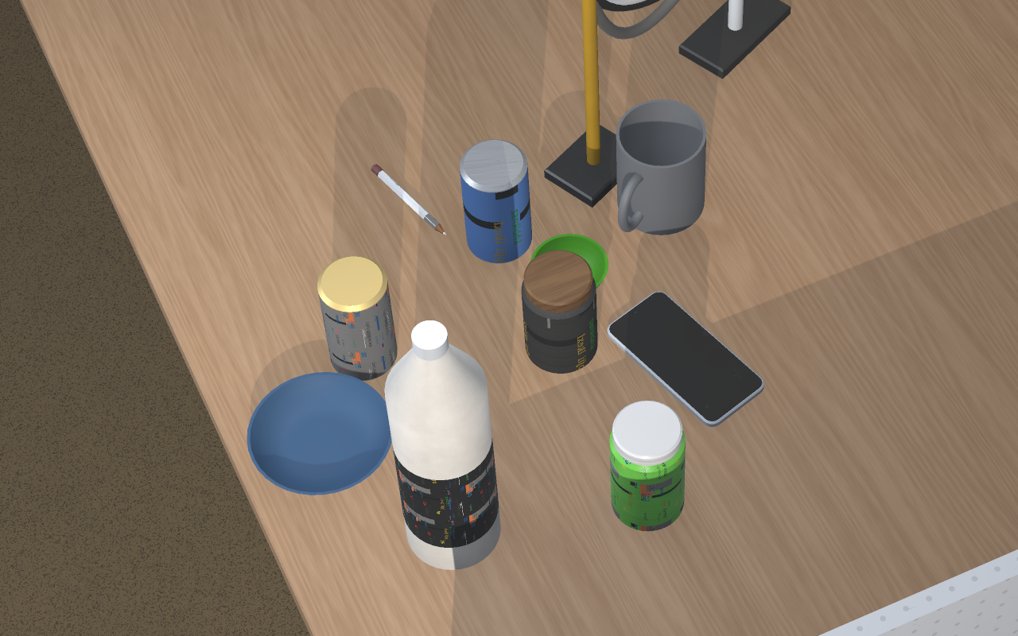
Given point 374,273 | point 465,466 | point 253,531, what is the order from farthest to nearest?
1. point 253,531
2. point 374,273
3. point 465,466

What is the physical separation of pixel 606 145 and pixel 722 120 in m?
0.13

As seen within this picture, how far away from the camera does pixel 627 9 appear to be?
2.41 metres

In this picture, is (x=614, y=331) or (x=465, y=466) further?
(x=614, y=331)

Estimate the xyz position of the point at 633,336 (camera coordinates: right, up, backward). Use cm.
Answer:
(12.1, -1.8, -241.9)

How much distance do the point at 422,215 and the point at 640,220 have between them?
222mm

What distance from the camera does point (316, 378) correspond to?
7.843ft

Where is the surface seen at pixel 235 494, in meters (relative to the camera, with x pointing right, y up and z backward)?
(-0.365, -0.235, -3.311)

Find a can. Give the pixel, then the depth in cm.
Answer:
[358, 317], 232.4 cm

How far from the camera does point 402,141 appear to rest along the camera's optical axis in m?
2.59

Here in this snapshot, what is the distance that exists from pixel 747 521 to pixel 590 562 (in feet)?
0.49

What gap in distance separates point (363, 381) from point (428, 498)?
227 mm

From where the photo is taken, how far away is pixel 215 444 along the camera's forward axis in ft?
11.02

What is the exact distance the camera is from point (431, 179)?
2557mm

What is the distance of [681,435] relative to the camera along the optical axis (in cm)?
221.1

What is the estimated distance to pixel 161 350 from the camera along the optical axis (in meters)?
3.46

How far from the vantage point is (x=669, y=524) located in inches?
90.31

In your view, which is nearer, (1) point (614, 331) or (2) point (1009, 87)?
(1) point (614, 331)
